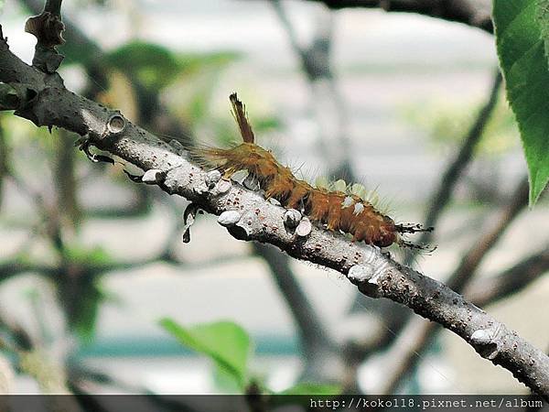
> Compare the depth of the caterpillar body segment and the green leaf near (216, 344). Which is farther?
green leaf
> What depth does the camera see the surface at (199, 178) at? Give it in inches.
5.9
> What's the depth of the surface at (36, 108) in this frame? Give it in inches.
5.6
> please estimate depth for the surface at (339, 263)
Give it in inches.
5.9
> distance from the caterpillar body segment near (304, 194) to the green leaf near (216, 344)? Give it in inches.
2.4
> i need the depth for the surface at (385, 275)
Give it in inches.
5.9
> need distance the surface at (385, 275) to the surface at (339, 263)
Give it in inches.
0.2
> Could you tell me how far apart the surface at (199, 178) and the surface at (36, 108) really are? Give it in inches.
0.8
